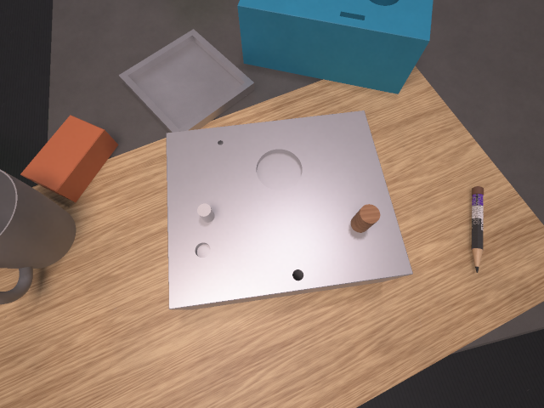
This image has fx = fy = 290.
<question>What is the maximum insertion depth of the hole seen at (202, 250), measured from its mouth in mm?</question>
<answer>6 mm</answer>
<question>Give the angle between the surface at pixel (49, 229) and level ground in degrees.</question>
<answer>85°</answer>
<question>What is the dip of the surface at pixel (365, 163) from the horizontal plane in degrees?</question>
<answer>0°</answer>
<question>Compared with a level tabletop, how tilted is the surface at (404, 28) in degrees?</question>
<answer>0°</answer>
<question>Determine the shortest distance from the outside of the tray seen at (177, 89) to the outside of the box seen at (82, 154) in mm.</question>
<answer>53 mm</answer>
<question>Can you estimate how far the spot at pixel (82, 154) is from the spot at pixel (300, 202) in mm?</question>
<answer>223 mm</answer>
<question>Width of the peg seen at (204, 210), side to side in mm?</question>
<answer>10 mm</answer>
